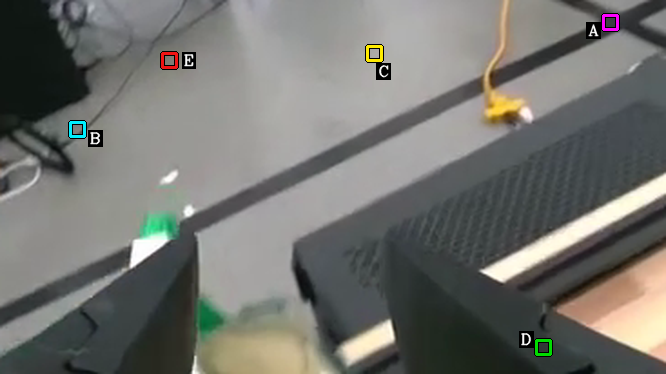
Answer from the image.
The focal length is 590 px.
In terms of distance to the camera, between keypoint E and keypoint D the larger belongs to keypoint E.
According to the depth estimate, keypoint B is 2.05 m from the camera.
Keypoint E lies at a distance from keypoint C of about 0.82 m.
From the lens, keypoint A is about 2.02 m away.
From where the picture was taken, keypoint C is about 2.11 m away.
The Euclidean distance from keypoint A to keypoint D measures 2.20 m.
